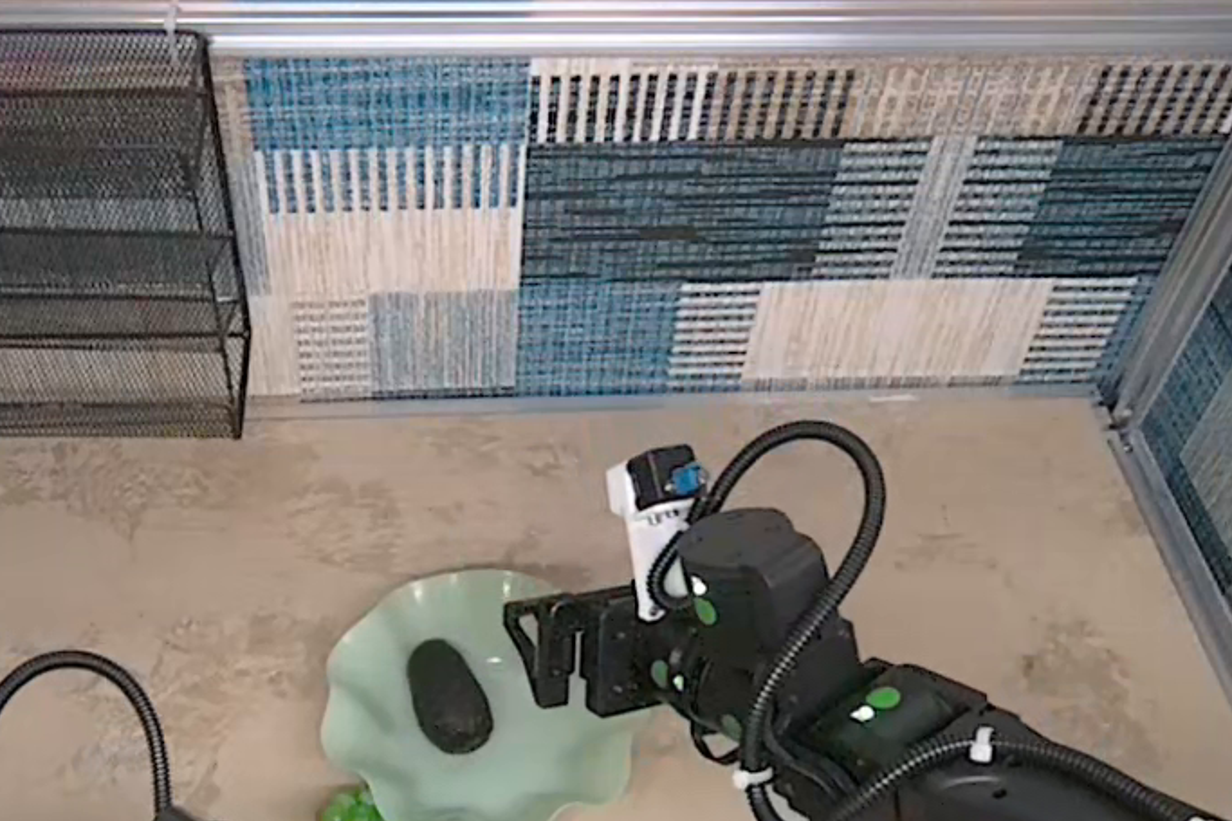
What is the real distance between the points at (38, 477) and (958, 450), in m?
0.810
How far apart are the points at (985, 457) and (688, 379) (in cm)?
26.9
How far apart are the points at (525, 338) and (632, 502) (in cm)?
48.8
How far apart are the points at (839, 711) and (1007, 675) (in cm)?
47.9
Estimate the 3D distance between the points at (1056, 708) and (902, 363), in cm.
36.9
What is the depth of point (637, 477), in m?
0.762
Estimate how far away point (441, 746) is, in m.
0.979
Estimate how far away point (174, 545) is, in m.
1.152
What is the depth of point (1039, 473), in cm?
118.6
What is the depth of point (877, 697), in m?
0.640
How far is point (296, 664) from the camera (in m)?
1.061
